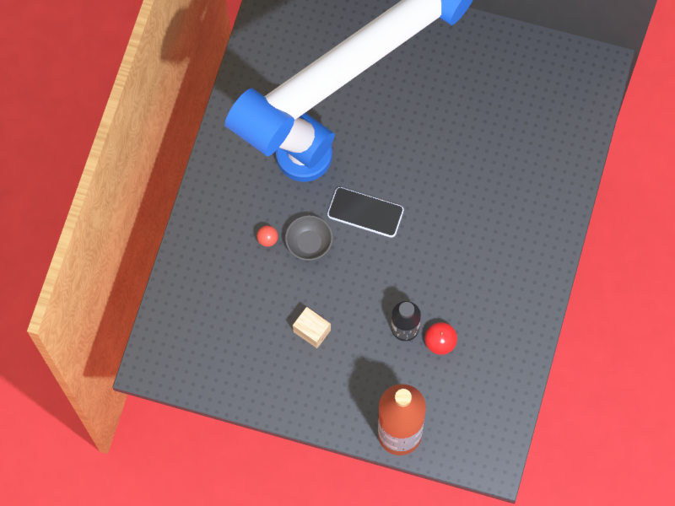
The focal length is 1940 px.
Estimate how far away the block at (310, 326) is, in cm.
382.1
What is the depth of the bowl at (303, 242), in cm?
388.0
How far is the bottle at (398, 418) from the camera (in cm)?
370.4
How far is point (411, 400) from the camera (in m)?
3.595
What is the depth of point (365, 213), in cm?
400.8
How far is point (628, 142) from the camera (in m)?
4.837
